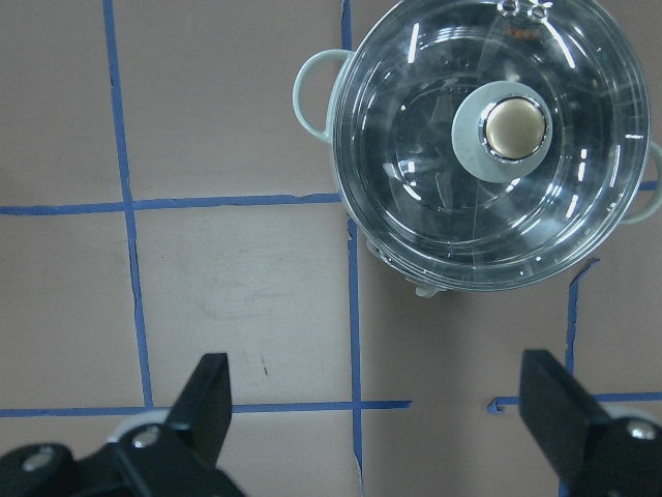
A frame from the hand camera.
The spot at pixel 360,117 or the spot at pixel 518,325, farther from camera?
The spot at pixel 518,325
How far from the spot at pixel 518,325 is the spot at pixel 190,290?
Around 36.6 cm
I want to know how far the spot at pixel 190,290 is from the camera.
Around 53.5 cm
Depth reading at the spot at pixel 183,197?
Around 51.8 cm
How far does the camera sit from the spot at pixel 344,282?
Around 53.1 cm
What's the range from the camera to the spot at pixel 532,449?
Around 56.3 cm
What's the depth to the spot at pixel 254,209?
Around 52.0 cm
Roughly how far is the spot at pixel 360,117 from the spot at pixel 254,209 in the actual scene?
Around 18.6 cm
